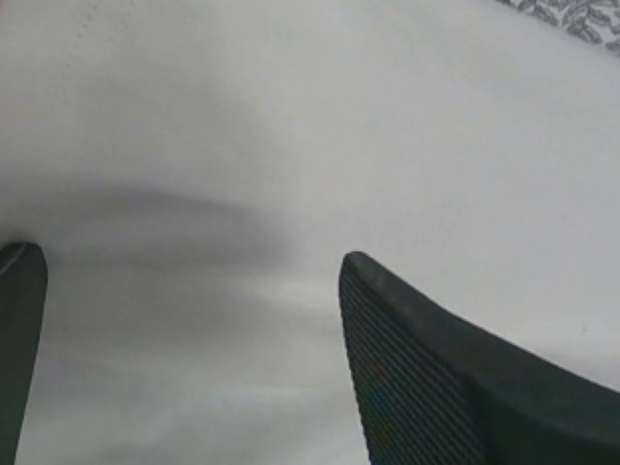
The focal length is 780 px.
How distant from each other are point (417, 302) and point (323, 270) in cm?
6.4

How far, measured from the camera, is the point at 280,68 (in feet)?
0.533

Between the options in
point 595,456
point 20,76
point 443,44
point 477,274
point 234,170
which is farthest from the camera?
point 477,274

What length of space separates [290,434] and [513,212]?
7.9 centimetres

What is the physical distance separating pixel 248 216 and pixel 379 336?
55 mm

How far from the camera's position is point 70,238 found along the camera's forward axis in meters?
0.151

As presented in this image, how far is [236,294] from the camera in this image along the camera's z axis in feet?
0.556

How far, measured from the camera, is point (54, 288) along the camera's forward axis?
15.2cm

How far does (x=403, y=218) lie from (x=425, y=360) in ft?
0.315

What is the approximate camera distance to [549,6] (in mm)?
202

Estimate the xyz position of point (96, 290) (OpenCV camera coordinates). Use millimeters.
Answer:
(-43, 12, 156)

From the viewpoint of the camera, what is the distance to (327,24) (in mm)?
165

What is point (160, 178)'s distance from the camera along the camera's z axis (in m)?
0.155

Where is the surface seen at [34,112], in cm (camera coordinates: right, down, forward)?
(-5.1, -2.2, 14.0)

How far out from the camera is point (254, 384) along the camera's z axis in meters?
0.180

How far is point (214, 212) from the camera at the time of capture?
0.533 feet

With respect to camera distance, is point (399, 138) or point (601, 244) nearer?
point (399, 138)

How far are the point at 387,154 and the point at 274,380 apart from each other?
0.058m

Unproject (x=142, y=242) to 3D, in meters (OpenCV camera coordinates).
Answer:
(-0.034, 0.002, 0.157)

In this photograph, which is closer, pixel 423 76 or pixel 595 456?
pixel 595 456

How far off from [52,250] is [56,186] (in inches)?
0.52

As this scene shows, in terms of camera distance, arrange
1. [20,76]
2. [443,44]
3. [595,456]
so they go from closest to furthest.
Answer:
[595,456]
[20,76]
[443,44]

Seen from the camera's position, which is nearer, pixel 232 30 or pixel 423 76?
pixel 232 30
